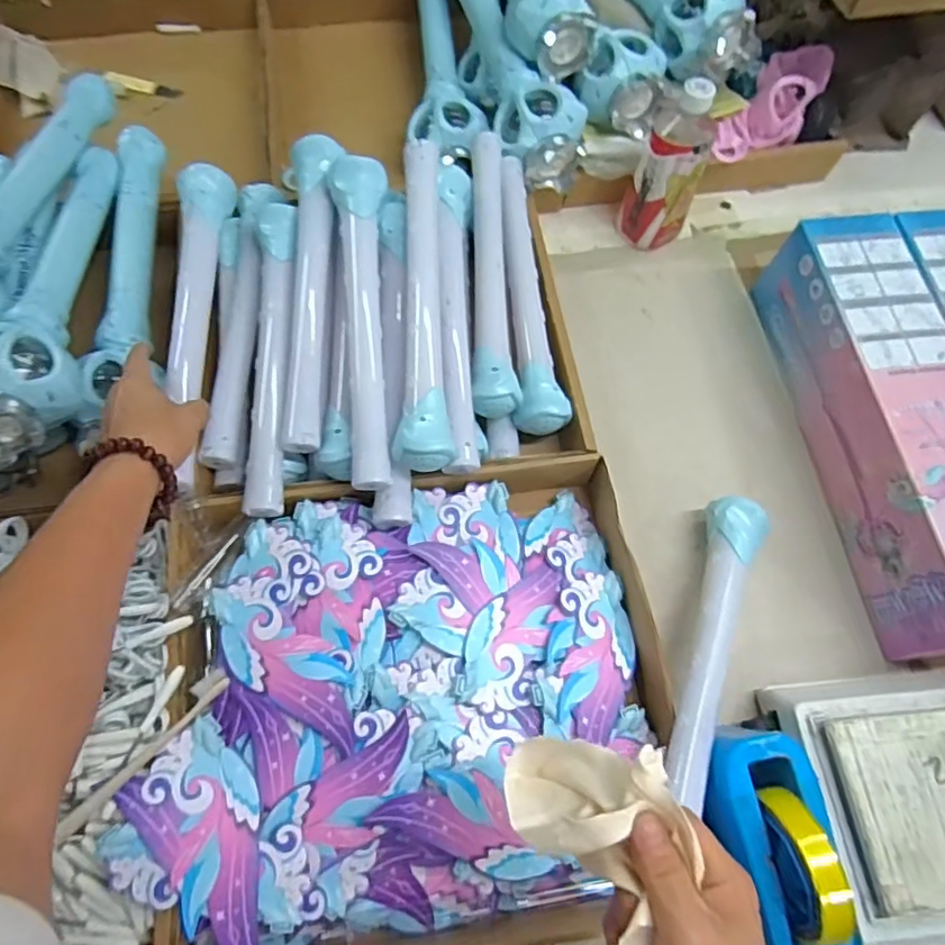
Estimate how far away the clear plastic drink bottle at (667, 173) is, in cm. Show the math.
Edges: (703, 77), (640, 249)
True size ≈ 19.9 cm
Size in the image = √((703 - 640)² + (249 - 77)²) = 183 px
Focal length ≈ 640 px
Depth = focal length × true size / size in the image = 640 × 19.9 / 183 = 69.6 cm
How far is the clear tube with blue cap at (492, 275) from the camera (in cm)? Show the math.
Edges: (475, 138), (499, 418)
True size ≈ 28.2 cm
Size in the image = √((499 - 475)² + (418 - 138)²) = 281 px
Depth = focal length × true size / size in the image = 640 × 28.2 / 281 = 64.2 cm
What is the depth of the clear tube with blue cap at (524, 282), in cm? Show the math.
Edges: (520, 162), (532, 435)
True size ≈ 27.7 cm
Size in the image = √((532 - 520)² + (435 - 162)²) = 273 px
Depth = focal length × true size / size in the image = 640 × 27.7 / 273 = 64.9 cm
